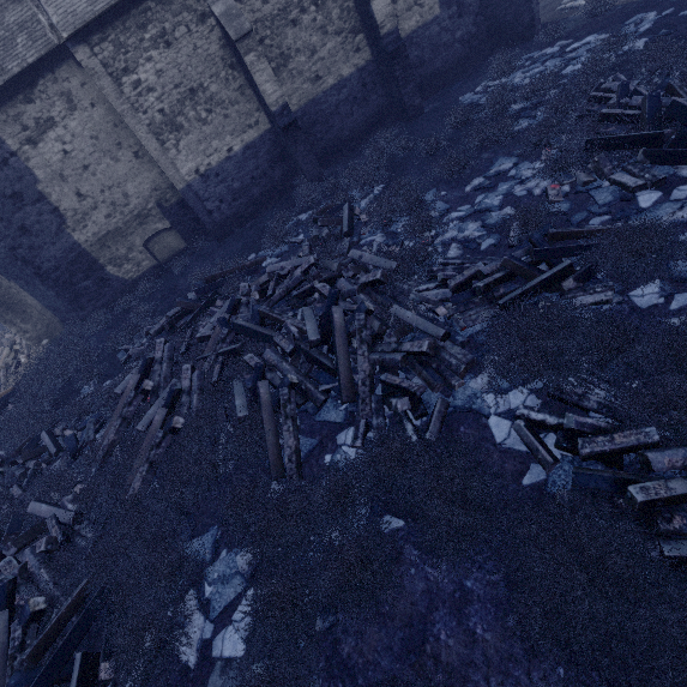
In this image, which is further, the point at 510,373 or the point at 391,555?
the point at 510,373

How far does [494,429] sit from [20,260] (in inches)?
659

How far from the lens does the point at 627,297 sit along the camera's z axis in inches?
206

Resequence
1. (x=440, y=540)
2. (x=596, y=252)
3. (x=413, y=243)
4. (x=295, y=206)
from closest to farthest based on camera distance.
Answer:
(x=440, y=540) < (x=596, y=252) < (x=413, y=243) < (x=295, y=206)

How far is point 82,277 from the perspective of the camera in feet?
47.8

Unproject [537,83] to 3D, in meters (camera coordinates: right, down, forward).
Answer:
(5.11, -6.84, 10.55)

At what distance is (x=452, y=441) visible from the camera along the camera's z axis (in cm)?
491

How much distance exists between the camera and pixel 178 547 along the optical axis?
539 centimetres

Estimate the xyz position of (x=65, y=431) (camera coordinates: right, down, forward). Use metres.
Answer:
(-7.02, 2.22, 9.39)

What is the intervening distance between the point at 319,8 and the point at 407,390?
13.7 metres

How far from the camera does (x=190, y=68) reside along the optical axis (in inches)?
485

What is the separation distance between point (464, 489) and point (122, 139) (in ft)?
49.7

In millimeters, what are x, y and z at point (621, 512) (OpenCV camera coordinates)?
(2388, 1462, 3316)

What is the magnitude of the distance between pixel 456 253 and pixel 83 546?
27.7 feet

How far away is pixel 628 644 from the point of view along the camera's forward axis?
109 inches

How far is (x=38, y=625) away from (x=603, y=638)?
7.23 meters

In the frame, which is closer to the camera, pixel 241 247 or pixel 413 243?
pixel 413 243

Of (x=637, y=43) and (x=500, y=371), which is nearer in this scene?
(x=500, y=371)

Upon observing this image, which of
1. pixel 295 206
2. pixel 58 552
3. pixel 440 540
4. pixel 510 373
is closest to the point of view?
pixel 440 540

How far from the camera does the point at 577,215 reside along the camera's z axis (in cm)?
676

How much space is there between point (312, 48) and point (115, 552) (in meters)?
15.3

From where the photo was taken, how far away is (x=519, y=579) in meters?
3.31

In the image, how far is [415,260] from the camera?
7.67 meters
